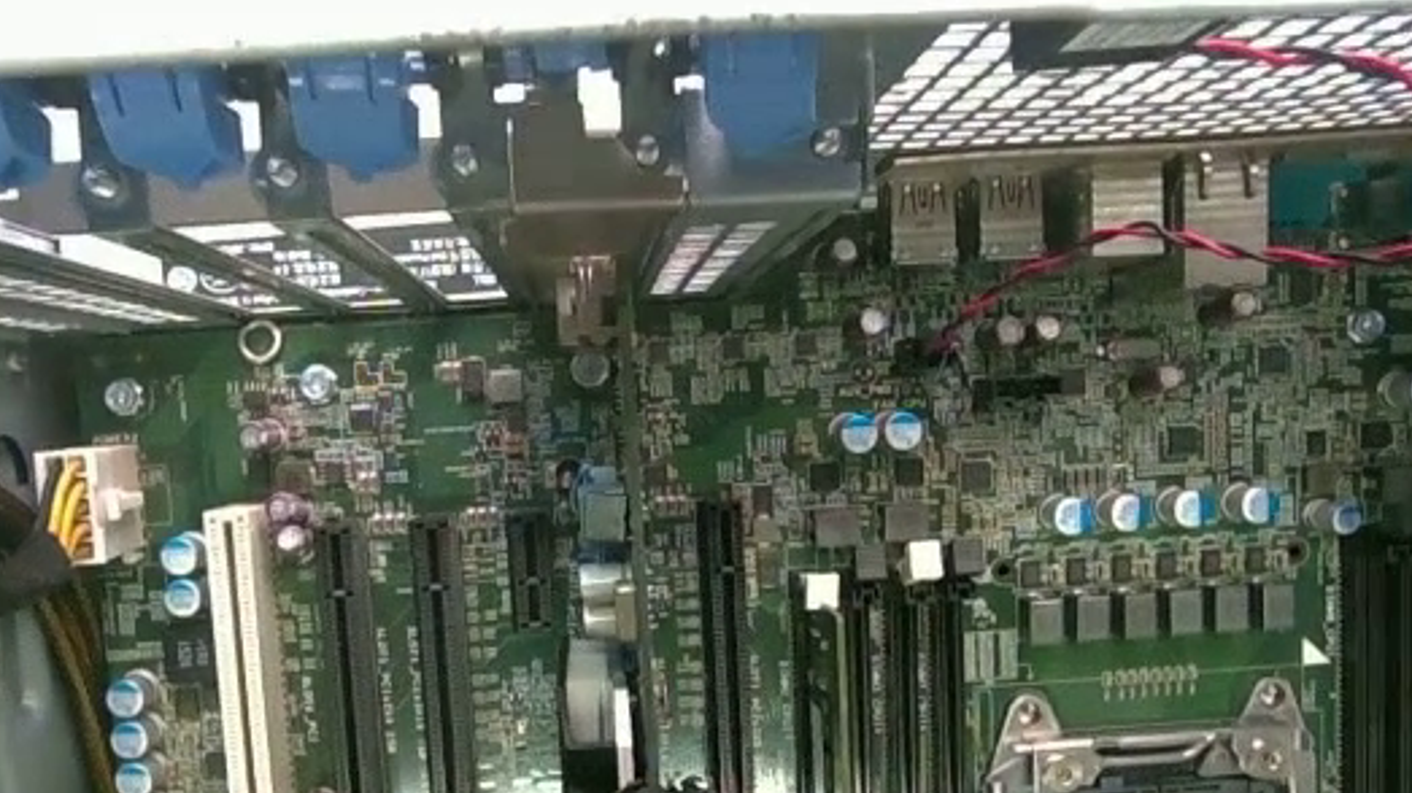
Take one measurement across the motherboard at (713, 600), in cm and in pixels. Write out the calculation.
Real size ≈ 27.9 cm
Endpoints: (96, 571), (1363, 632)
Apparent size = √((1363 − 96)² + (632 − 571)²) = 1268 px
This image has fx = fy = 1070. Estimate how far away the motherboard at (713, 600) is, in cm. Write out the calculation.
Distance = focal length × real size / apparent size = 1070 × 27.9 / 1268 = 23.5 cm
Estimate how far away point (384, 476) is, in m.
0.23
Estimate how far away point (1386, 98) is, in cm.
17.2
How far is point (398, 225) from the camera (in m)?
0.13
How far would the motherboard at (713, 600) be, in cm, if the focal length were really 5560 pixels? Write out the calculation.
Distance = focal length × real size / apparent size = 5560 × 27.9 / 1268 = 122.3 cm
